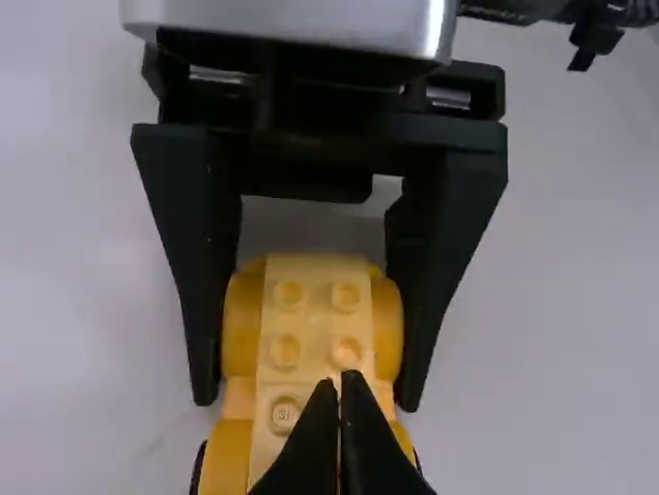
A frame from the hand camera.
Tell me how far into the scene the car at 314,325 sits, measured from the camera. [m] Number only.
0.112
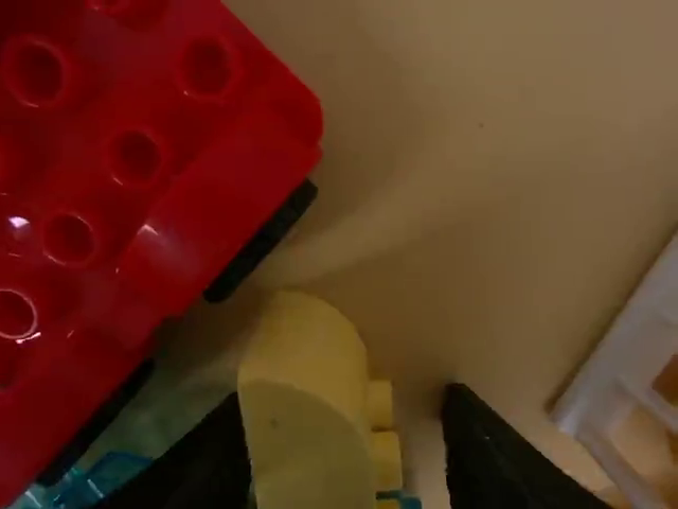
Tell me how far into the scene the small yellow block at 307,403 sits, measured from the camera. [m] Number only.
0.064
